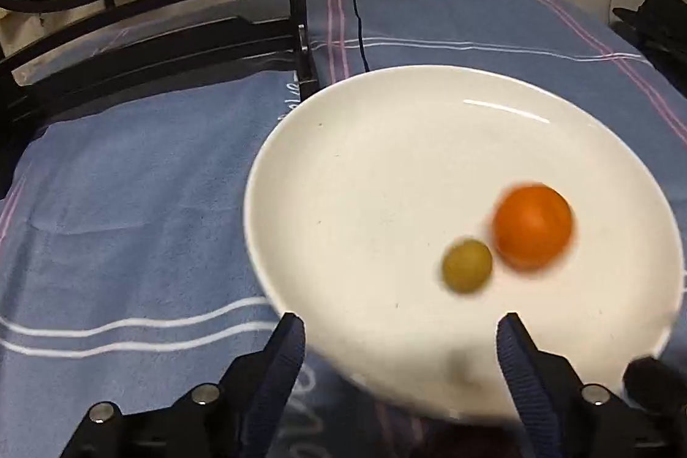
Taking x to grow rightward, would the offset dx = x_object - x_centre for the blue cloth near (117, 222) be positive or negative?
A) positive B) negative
B
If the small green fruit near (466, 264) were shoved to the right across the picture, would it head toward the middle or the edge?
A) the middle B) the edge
B
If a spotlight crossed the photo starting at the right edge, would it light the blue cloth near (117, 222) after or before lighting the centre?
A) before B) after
B
